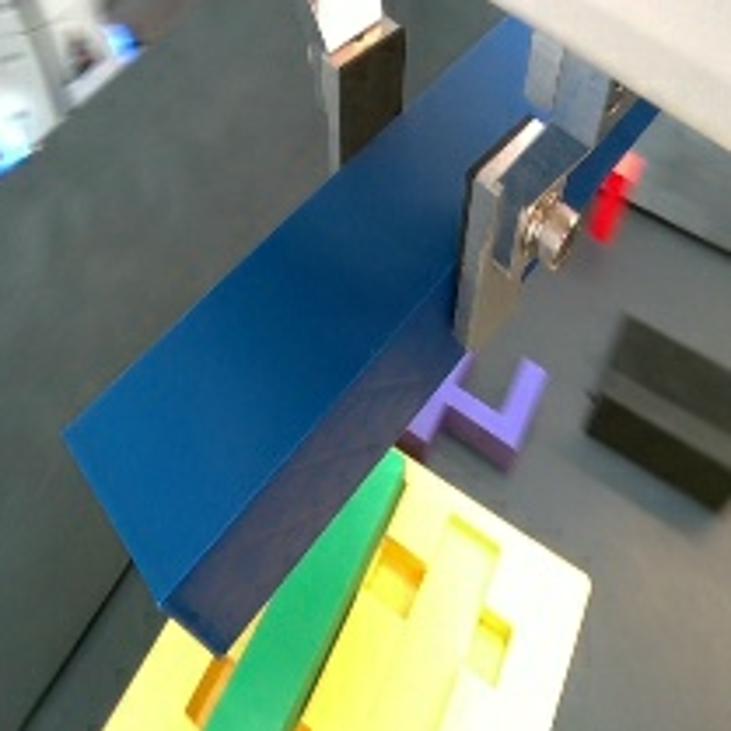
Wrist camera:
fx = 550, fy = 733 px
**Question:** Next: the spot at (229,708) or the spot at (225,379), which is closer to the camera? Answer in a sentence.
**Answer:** Comparing the spot at (229,708) and the spot at (225,379), the smaller distance from the camera belongs to the spot at (225,379).

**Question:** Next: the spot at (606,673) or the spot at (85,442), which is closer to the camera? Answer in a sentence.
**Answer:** Comparing the spot at (606,673) and the spot at (85,442), the smaller distance from the camera belongs to the spot at (85,442).

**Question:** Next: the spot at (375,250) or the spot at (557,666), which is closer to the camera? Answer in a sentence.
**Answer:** Comparing the spot at (375,250) and the spot at (557,666), the smaller distance from the camera belongs to the spot at (375,250).

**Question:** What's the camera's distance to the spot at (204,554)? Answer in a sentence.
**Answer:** The camera sees the spot at (204,554) at a depth of 4.4 inches.

